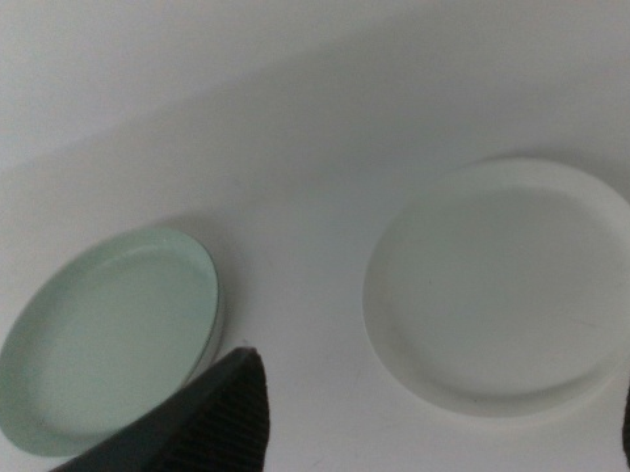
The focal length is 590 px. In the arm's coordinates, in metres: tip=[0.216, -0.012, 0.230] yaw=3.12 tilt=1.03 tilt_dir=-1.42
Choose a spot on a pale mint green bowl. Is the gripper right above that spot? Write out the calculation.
Pale mint green bowl: at (114, 334)
Going straight down, the gripper lands: below the image
Gap right in the image: about -0.311 m
Gap up in the image: about 0.172 m
Image right, in the arm's axes = (cos(yaw), sin(yaw)) = (cos(3.12), sin(3.12)) = (-1.000, 0.022)
Image up, in the arm's axes = (-sin(yaw), cos(yaw)) = (-0.022, -1.000)
Move = gap right * image right + gap up * image up = -0.311 * (-1.000, 0.022) + 0.172 * (-0.022, -1.000) = (0.307, -0.179) m
Goal = tip + move = (0.216, -0.012) + (0.307, -0.179) = (0.523, -0.191) m
Distance to move = sqrt(0.307^2 + (-0.179)^2) = 0.355 m
Lined up (within 0.02 m)? 0.355 >= 0.02, so no
